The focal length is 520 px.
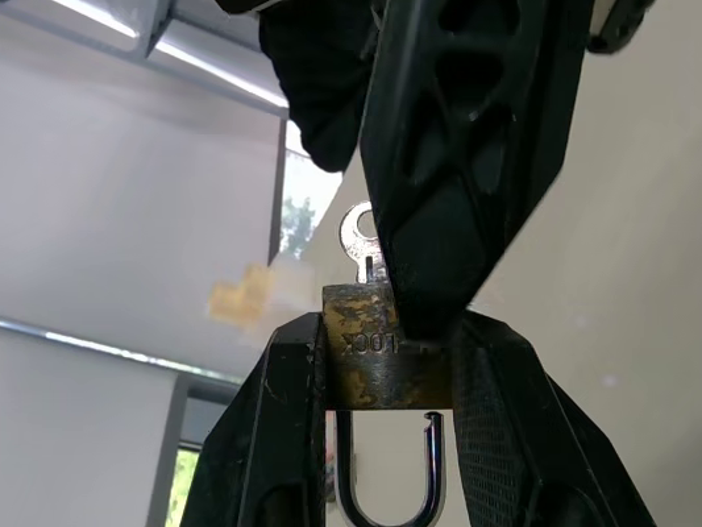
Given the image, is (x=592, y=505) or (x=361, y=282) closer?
(x=592, y=505)

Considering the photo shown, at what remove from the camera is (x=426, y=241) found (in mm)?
75

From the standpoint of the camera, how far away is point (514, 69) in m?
0.06

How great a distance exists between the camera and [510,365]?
0.07 meters

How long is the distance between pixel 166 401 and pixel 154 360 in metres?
0.09

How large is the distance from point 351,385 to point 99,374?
3.011 ft

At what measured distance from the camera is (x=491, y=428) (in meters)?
0.07

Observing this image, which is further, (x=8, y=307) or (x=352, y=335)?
(x=8, y=307)

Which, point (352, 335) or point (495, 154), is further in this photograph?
point (352, 335)

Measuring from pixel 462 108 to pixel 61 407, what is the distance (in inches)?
36.91

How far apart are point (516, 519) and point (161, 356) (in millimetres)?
972

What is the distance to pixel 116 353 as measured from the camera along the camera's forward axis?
91.8 centimetres

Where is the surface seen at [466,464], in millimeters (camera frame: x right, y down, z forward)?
(18, 32, 81)

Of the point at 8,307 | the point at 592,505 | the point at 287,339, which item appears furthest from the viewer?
the point at 8,307

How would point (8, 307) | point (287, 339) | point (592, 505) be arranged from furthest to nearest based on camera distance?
1. point (8, 307)
2. point (287, 339)
3. point (592, 505)

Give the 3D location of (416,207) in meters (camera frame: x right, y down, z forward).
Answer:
(0.009, -0.008, 0.071)

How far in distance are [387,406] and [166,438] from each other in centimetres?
86.0

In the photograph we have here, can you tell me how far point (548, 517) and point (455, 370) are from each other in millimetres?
32

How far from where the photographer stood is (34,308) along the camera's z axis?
0.92 meters

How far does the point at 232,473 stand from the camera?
0.06m

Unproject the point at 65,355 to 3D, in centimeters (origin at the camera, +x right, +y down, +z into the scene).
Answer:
(-50.0, 16.1, 88.1)

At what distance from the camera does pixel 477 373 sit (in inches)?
2.96

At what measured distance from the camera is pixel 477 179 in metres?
0.07
